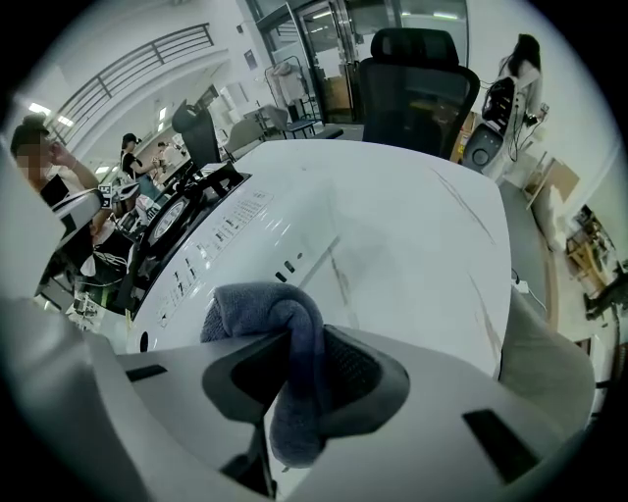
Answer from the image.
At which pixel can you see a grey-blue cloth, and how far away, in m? x=261, y=304, 0.091 meters
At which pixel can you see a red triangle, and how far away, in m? The camera can't see the red triangle from here.
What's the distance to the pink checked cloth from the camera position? I can't see the pink checked cloth here.
